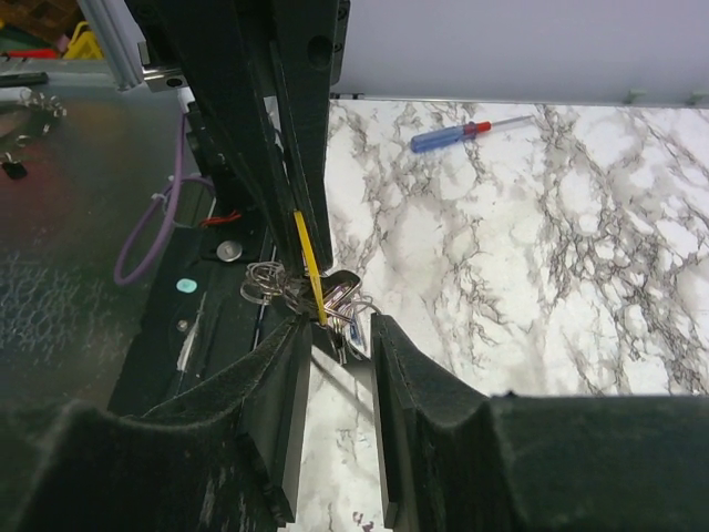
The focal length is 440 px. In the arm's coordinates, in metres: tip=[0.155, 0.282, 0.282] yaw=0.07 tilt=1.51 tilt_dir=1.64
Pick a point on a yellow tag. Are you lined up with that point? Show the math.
Yellow tag: at (308, 254)
Going straight down, the gripper lands at: (348, 483)
Gap right in the image ≈ -0.012 m
Gap up in the image ≈ 0.021 m
Image right, in the arm's axes = (cos(yaw), sin(yaw)) = (cos(0.07), sin(0.07)) = (0.998, 0.070)
Image up, in the arm's axes = (-sin(yaw), cos(yaw)) = (-0.070, 0.998)
Move = gap right · image right + gap up · image up = -0.012 · (0.998, 0.070) + 0.021 · (-0.070, 0.998) = (-0.013, 0.020) m
Goal = tip + move = (0.155, 0.282) + (-0.013, 0.020) = (0.142, 0.302) m
Length of the move = √((-0.013)² + 0.020²) = 0.024 m
Lined up (within 0.02 m)? 0.024 ≥ 0.02, so no
